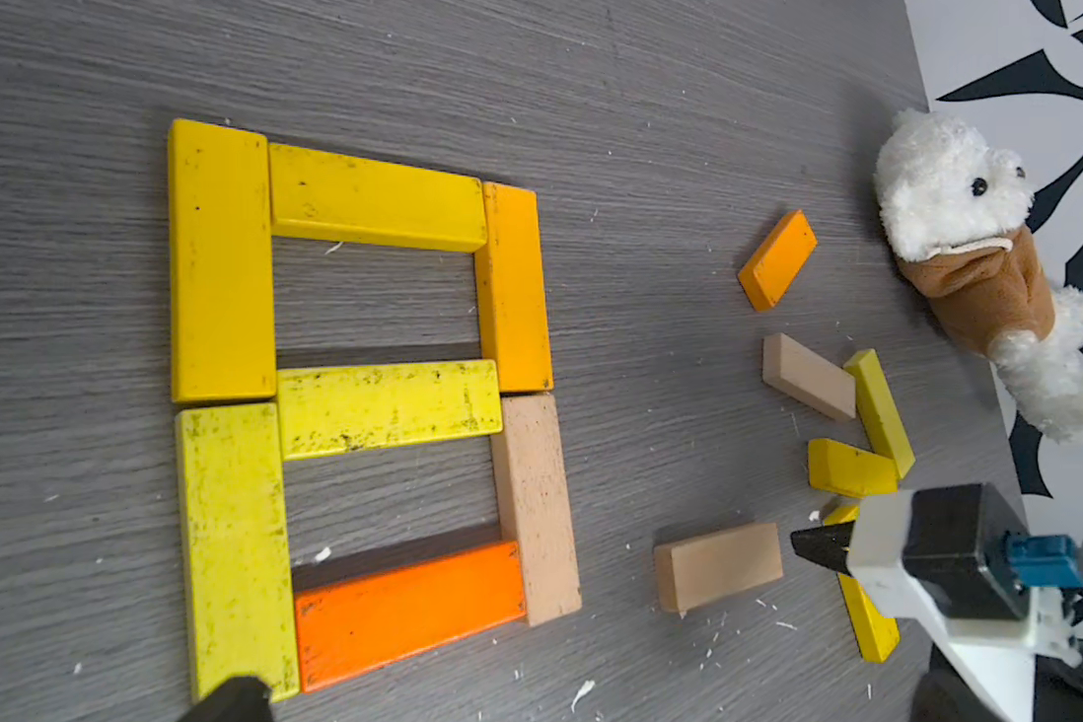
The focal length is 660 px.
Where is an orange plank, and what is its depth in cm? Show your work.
Location: (382, 618)
Opposite edges: (298, 645), (521, 575)
Size in pixels = √((521 − 298)² + (645 − 575)²) = 234 px
True size ≈ 8.7 cm
Distance from the camera = focal length × true size / size in pixels = 660 × 8.7 / 234 = 24.5 cm
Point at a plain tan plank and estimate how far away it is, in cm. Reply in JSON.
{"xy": [527, 450], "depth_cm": 28.8}
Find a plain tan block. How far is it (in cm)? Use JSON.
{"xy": [796, 372], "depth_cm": 43.6}
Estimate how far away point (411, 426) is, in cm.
25.7
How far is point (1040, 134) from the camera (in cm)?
72.1
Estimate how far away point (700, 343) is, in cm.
40.1
